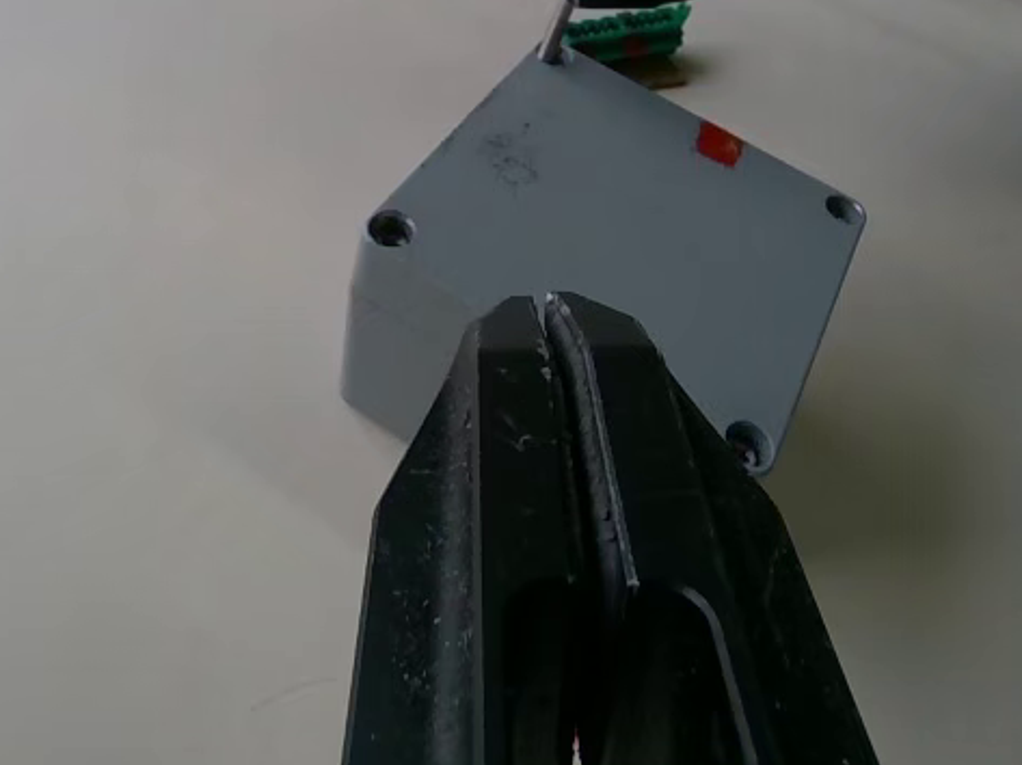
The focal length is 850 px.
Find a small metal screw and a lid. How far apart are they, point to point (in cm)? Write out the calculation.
Small metal screw: pixel (556, 31), depth ≈ 17.2 cm
Lid: pixel (631, 230), depth ≈ 15.2 cm
Offset across the image ≈ 4.2 cm
Depth offset = 17.2 − 15.2 = 2.0 cm
Distance = √(offset across the image² + depth offset²) = √(4.2² + 2.0²) = 4.7 cm
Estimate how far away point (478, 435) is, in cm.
6.6
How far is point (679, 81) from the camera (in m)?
0.269
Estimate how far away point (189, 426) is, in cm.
17.1
